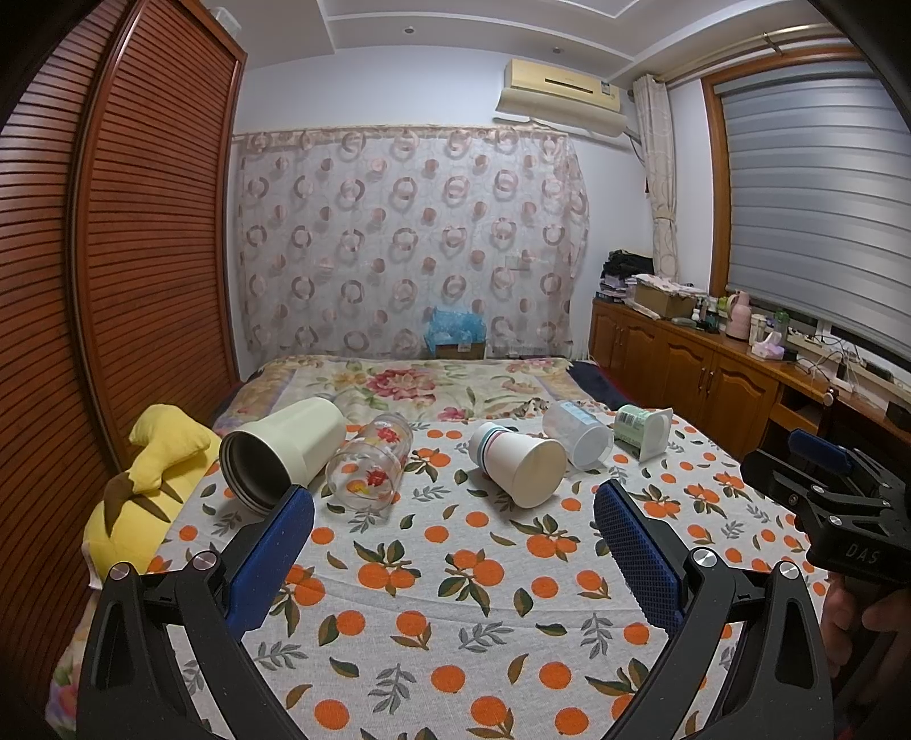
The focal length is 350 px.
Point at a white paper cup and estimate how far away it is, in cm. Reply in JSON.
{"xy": [526, 466], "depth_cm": 30.1}
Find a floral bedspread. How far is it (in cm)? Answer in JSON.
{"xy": [431, 389], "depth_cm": 129.8}
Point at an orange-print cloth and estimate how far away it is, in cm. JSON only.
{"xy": [460, 612], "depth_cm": 21.3}
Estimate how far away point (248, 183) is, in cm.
168.7
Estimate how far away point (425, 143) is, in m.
1.804
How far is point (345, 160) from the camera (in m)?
1.769
